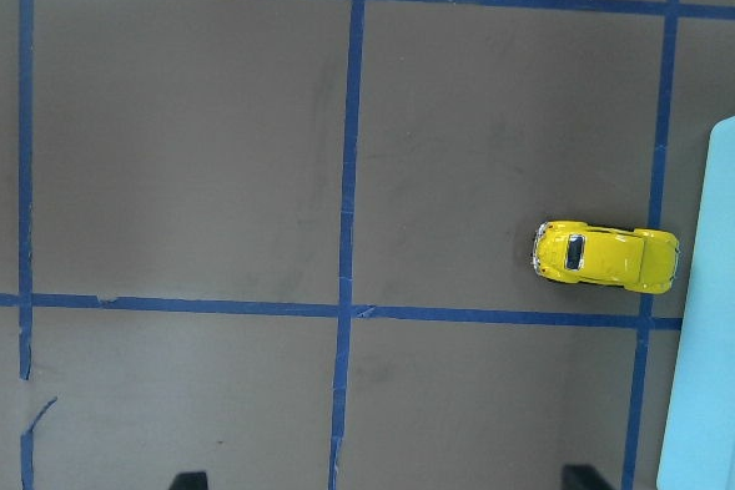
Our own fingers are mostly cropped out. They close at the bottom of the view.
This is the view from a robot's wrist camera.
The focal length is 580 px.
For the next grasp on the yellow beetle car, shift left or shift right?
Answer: right
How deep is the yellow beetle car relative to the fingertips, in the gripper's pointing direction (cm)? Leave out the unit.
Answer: 26.4
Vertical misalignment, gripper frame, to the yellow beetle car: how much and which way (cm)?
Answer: 4.8 up
